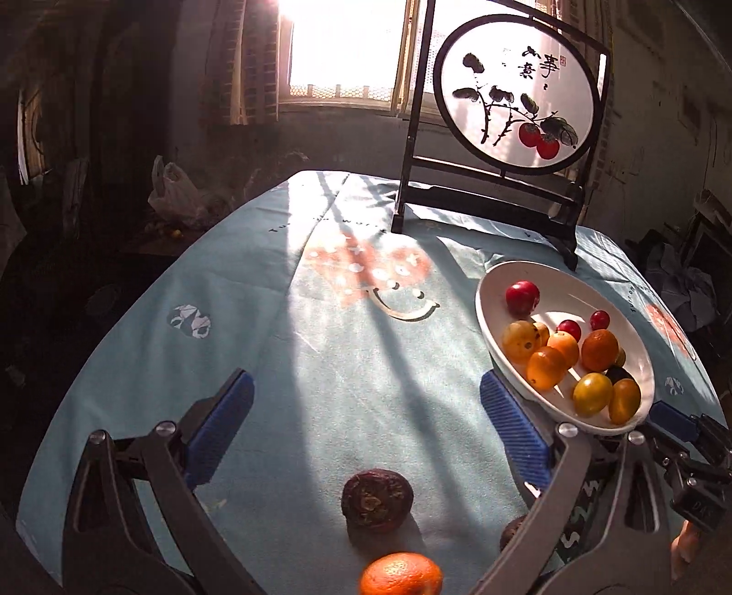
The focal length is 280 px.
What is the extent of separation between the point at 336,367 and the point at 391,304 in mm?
96

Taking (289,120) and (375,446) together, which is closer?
(375,446)

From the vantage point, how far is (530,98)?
328 mm

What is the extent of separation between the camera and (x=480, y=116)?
38.3cm

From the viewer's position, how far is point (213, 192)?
110.1 centimetres

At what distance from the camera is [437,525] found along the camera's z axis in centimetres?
12.7

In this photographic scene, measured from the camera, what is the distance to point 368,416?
0.619ft

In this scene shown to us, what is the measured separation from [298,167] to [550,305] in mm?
929

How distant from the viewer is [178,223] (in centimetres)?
90.5

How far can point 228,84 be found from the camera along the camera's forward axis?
2.254 feet

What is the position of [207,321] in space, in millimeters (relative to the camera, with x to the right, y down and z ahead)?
(-146, 29, 230)

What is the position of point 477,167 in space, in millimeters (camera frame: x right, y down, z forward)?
(431, -473, 956)

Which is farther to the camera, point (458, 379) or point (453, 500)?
point (458, 379)

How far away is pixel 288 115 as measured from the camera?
930 millimetres

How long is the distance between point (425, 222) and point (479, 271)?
0.15m

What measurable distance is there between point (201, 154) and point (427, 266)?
1.25 metres

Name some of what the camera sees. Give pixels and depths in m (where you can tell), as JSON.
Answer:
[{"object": "dark fruit", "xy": [377, 500], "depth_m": 0.127}, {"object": "tangerine", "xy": [400, 574]}, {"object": "bench", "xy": [137, 366], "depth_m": 0.176}]

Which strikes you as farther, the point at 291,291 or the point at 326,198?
the point at 326,198
